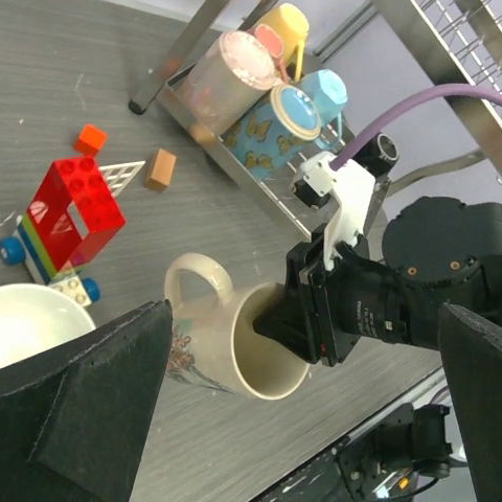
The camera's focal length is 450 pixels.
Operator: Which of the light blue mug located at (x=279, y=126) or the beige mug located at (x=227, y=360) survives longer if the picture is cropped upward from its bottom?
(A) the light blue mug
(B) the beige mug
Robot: A
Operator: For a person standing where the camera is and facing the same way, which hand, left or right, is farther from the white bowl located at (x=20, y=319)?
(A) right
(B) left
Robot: A
